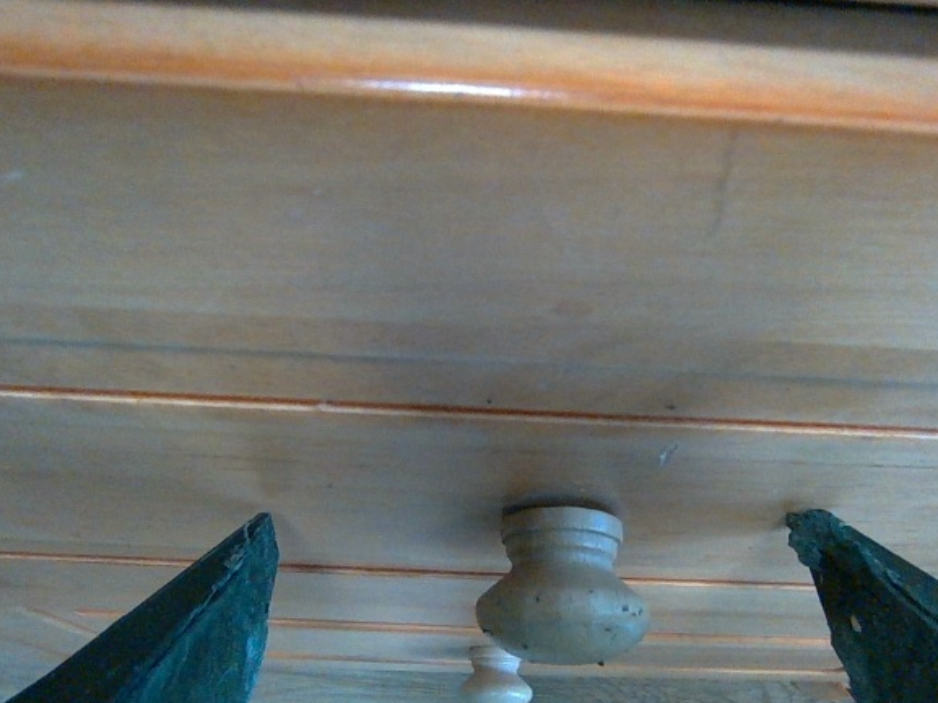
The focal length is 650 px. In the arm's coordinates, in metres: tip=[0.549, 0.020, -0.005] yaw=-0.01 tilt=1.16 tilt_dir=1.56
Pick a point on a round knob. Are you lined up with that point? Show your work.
Round knob: at (495, 690)
Spot straight below the gripper: (529, 530)
Offset right in the image: about 0.001 m
Offset up in the image: about 0.005 m (measured parallel to the ground, though from here the point appears below the landing spot)
Image right, in the arm's axes = (cos(yaw), sin(yaw)) = (cos(-0.01), sin(-0.01)) = (1.000, -0.010)
Image up, in the arm's axes = (-sin(yaw), cos(yaw)) = (0.010, 1.000)
Move = offset right * image right + offset up * image up = 0.001 * (1.000, -0.010) + 0.005 * (0.010, 1.000) = (0.001, 0.005) m
Goal = tip + move = (0.549, 0.020) + (0.001, 0.005) = (0.550, 0.025) m
Length of the move = sqrt(0.001^2 + 0.005^2) = 0.005 m
Lined up (within 0.02 m)? 0.005 < 0.02, so yes
